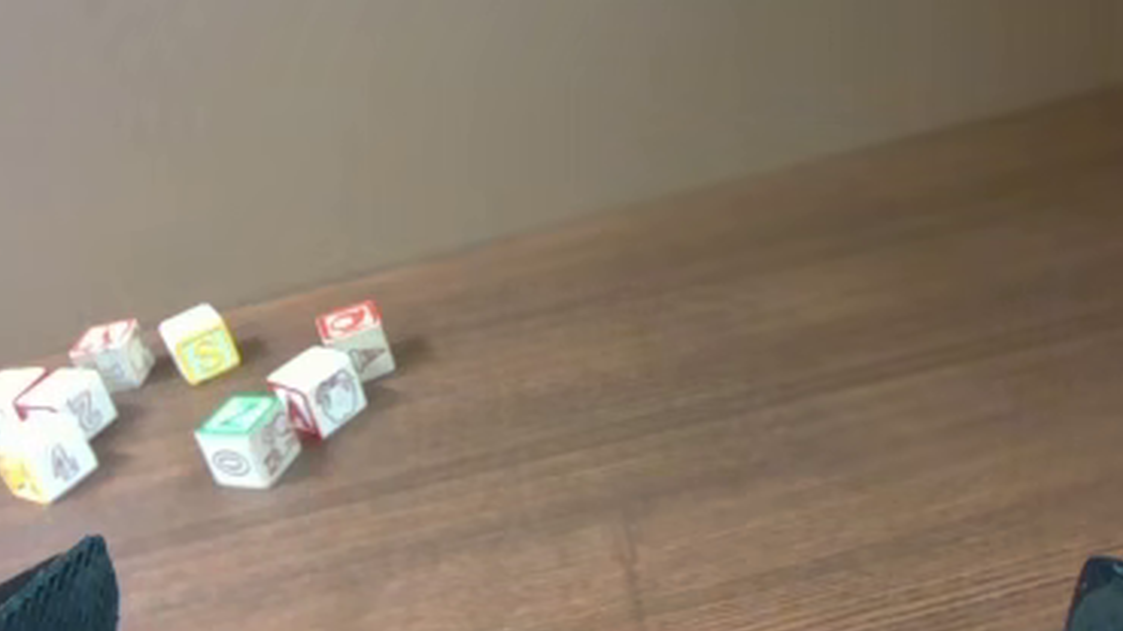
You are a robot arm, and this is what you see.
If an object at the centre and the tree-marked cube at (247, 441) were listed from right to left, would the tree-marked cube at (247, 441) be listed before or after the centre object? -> after
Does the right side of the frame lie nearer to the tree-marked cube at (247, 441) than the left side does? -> no
